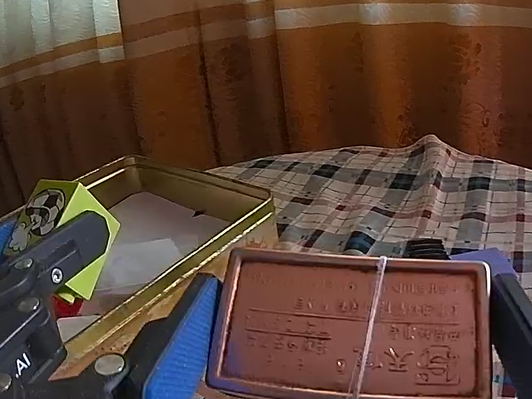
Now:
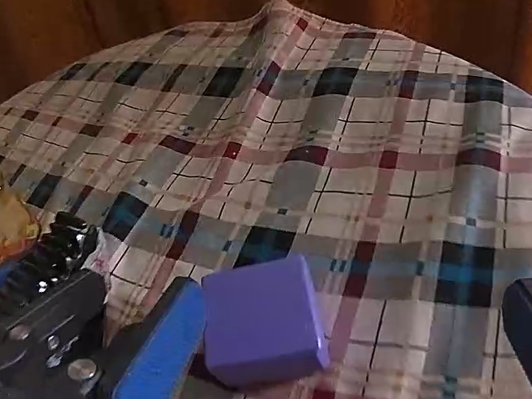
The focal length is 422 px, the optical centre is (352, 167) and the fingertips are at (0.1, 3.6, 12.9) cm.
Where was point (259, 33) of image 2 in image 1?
[420, 156]
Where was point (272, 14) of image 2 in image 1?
[428, 144]
